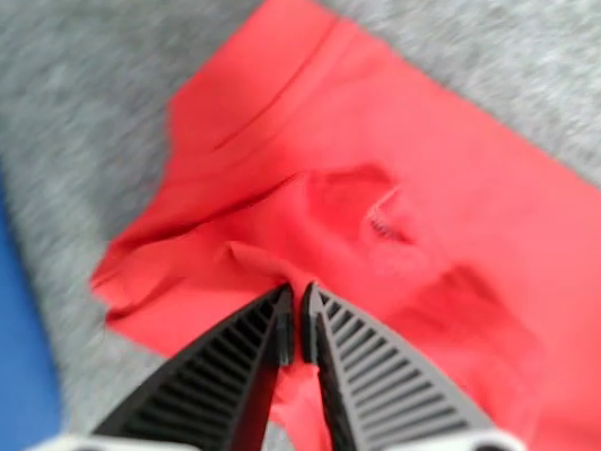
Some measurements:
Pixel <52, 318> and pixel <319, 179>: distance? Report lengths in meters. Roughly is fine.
About 0.10 m apart.

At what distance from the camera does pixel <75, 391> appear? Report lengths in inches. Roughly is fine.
Close to 7 in.

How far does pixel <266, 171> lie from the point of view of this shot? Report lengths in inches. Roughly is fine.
6 in.

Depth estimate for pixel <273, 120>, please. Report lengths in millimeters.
Roughly 156 mm from the viewpoint.

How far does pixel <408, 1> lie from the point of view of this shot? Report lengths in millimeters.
The depth is 176 mm.

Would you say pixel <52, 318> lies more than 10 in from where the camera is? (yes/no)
no

